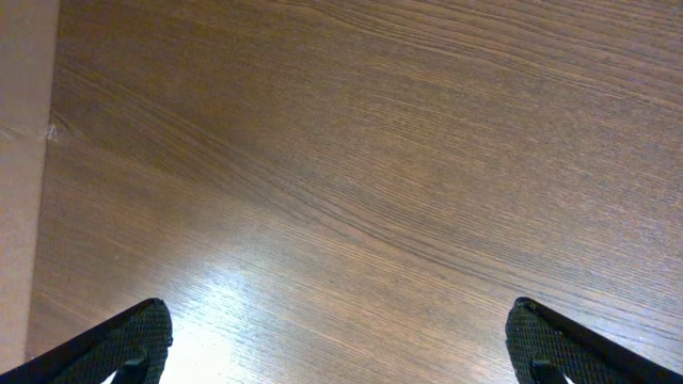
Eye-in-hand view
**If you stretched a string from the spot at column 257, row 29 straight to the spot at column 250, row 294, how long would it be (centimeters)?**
The real-world distance between the spot at column 257, row 29 and the spot at column 250, row 294 is approximately 24.8 centimeters.

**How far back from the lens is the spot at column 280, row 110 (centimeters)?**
The spot at column 280, row 110 is at a depth of 30.7 centimeters.

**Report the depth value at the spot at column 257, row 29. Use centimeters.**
The spot at column 257, row 29 appears at a camera distance of 30.2 centimeters.

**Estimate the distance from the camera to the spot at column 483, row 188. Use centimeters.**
In camera coordinates, the spot at column 483, row 188 has a depth of 27.6 centimeters.

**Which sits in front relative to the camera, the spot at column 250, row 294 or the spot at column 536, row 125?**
In the comparison between the spot at column 250, row 294 and the spot at column 536, row 125, the closer to the camera is the spot at column 536, row 125.

